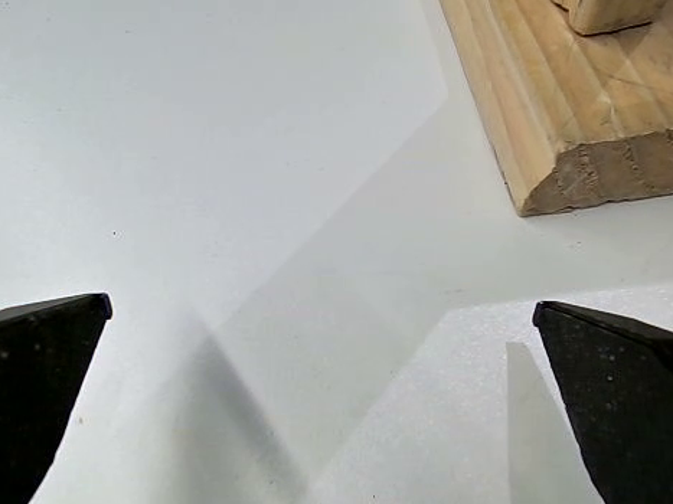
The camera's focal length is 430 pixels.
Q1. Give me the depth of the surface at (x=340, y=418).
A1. approximately 10 centimetres

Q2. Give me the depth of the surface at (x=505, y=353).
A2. approximately 10 centimetres

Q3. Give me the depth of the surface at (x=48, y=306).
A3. approximately 8 centimetres

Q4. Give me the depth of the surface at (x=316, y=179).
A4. approximately 13 centimetres

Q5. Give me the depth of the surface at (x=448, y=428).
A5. approximately 9 centimetres

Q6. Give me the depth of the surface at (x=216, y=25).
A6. approximately 17 centimetres

